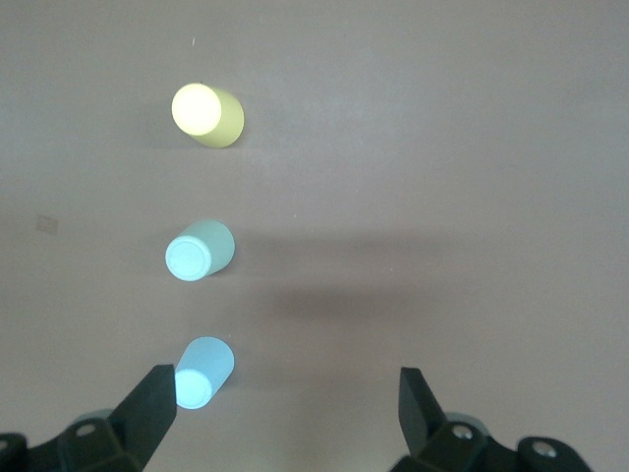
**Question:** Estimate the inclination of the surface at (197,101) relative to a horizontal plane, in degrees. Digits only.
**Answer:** 4

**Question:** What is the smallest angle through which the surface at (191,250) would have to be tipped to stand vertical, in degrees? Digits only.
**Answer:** 87

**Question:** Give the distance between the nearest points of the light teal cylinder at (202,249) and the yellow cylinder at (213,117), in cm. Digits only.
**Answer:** 10

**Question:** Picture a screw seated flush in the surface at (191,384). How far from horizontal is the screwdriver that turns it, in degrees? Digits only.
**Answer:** 82

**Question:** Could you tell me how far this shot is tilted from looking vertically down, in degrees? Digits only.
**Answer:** 10

